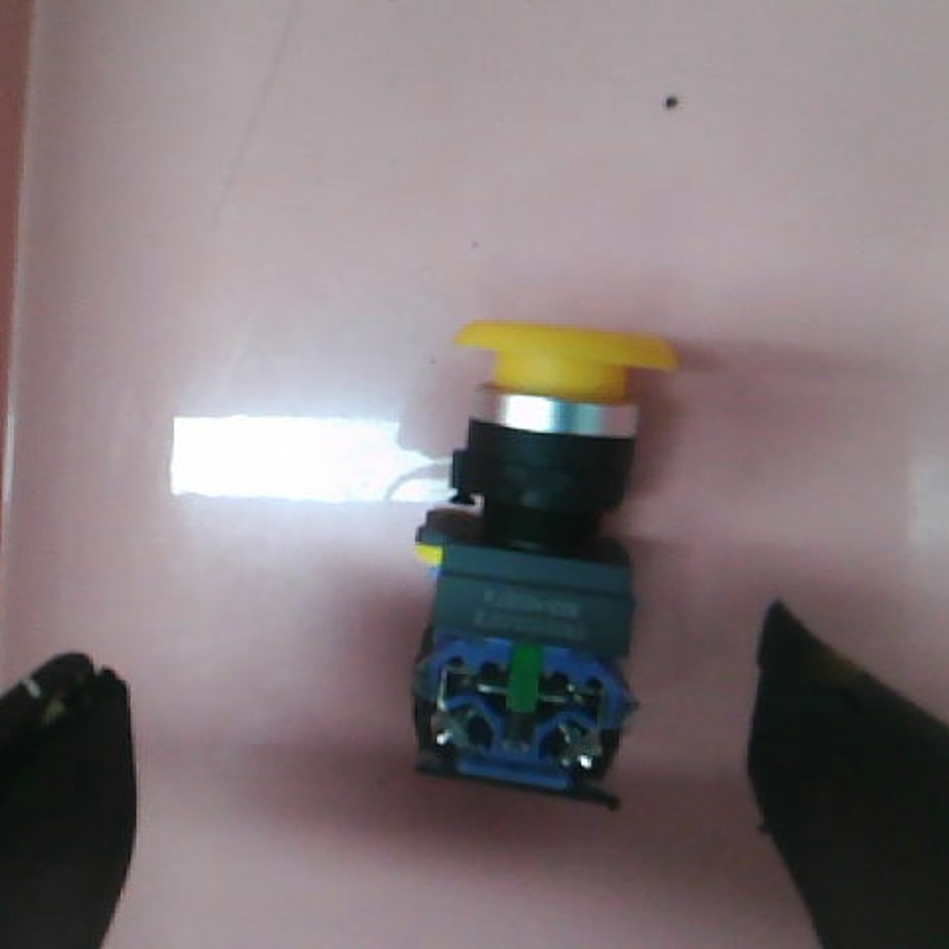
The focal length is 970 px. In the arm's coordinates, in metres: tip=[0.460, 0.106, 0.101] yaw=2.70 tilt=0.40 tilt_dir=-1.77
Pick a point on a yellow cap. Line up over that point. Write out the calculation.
Yellow cap: pixel (572, 364)
Going straight down, the gripper lands at: (466, 647)
Gap right in the picture ≈ 0.020 m
Gap up in the picture ≈ 0.047 m
Picture right, in the arm's axes = (cos(yaw), sin(yaw)) = (cos(2.70), sin(2.70)) = (-0.904, 0.427)
Picture up, in the arm's axes = (-sin(yaw), cos(yaw)) = (-0.427, -0.904)
Move = gap right · picture right + gap up · picture up = 0.020 · (-0.904, 0.427) + 0.047 · (-0.427, -0.904) = (-0.038, -0.034) m
Goal = tip + move = (0.460, 0.106) + (-0.038, -0.034) = (0.422, 0.072) m
Distance to move = √((-0.038)² + (-0.034)²) = 0.051 m
Lined up already (within 0.02 m)? 0.051 ≥ 0.02, so no
